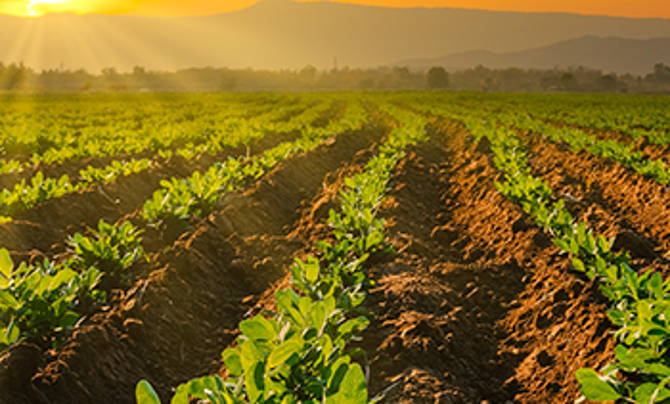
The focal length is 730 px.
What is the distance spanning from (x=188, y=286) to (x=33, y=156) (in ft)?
46.0

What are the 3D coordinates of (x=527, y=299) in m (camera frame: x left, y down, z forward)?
(-1.73, 0.87, 6.42)

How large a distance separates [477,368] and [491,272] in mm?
2354

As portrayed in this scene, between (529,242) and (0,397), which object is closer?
(0,397)

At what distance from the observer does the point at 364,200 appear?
8.34 m

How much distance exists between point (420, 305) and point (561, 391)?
154 cm

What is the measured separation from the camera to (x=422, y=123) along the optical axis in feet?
87.8

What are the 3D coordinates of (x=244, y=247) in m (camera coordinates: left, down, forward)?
(1.03, 0.53, 8.45)

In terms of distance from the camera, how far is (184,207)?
28.4 ft

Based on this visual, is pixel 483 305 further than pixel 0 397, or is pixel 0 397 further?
pixel 483 305

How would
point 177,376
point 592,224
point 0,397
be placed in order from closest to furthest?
point 0,397, point 177,376, point 592,224

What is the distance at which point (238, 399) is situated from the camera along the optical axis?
9.14 ft

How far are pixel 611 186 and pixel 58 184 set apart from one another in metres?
9.10

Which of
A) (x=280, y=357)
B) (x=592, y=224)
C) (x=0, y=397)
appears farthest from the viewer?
(x=592, y=224)

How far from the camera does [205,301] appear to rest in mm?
6785

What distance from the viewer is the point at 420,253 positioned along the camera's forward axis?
8.16 meters

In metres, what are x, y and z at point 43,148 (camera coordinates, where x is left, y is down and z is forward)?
(8.09, -1.49, 20.83)

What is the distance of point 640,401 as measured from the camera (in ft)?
9.89

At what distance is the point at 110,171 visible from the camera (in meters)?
12.1

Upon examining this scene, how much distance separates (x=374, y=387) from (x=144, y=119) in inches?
1223

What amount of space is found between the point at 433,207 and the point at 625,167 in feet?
13.3

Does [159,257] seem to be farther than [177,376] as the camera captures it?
Yes

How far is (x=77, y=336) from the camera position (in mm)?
4838
